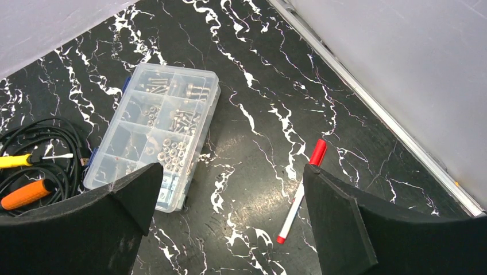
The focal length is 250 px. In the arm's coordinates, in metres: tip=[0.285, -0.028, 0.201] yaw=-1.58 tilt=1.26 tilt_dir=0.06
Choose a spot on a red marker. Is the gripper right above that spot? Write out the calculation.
Red marker: at (320, 148)
Where the gripper would land: (265, 206)
Offset right in the image ~ 0.076 m
Offset up in the image ~ 0.071 m
Image right, in the arm's axes = (cos(yaw), sin(yaw)) = (cos(-1.58), sin(-1.58)) = (-0.009, -1.000)
Image up, in the arm's axes = (-sin(yaw), cos(yaw)) = (1.000, -0.009)
Move = offset right * image right + offset up * image up = 0.076 * (-0.009, -1.000) + 0.071 * (1.000, -0.009) = (0.070, -0.077) m
Target = tip + move = (0.285, -0.028) + (0.070, -0.077) = (0.355, -0.105) m
Distance to move = sqrt(0.070**2 + (-0.077)**2) = 0.104 m
Lined up (within 0.02 m)? 0.104 >= 0.02, so no
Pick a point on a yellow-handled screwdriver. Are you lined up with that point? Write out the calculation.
Yellow-handled screwdriver: at (11, 161)
Where the gripper would land: (265, 206)
Offset right in the image ~ -0.388 m
Offset up in the image ~ 0.074 m
Image right, in the arm's axes = (cos(yaw), sin(yaw)) = (cos(-1.58), sin(-1.58)) = (-0.009, -1.000)
Image up, in the arm's axes = (-sin(yaw), cos(yaw)) = (1.000, -0.009)
Move = offset right * image right + offset up * image up = -0.388 * (-0.009, -1.000) + 0.074 * (1.000, -0.009) = (0.077, 0.387) m
Target = tip + move = (0.285, -0.028) + (0.077, 0.387) = (0.362, 0.359) m
Distance to move = sqrt(0.077**2 + 0.387**2) = 0.395 m
Lined up (within 0.02 m)? 0.395 >= 0.02, so no
